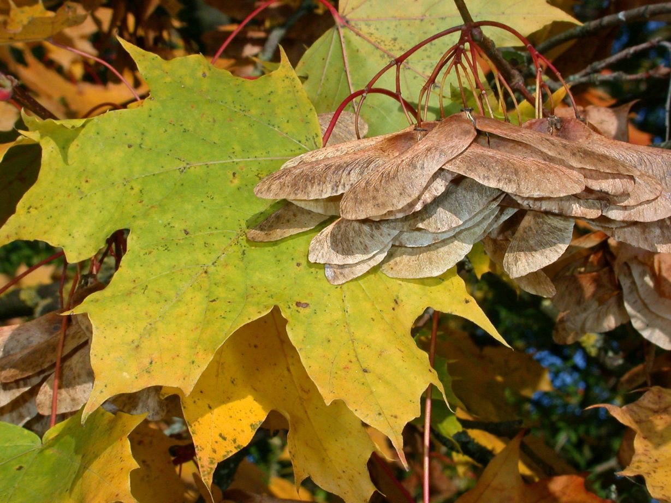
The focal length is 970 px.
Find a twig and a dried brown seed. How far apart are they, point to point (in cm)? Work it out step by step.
Twig: at (615, 58), depth: about 29.8 cm
Dried brown seed: at (333, 167), depth: about 20.2 cm
Difference across the image: about 9.5 cm
Depth difference = 29.8 - 20.2 = 9.6 cm
Distance = sqrt(difference across the image^2 + depth difference^2) = sqrt(9.5^2 + 9.6^2) = 13.5 cm
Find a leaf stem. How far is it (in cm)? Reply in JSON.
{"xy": [100, 62], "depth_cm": 26.8}
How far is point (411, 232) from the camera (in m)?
0.212
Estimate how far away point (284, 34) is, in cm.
37.0
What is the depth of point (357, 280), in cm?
21.8
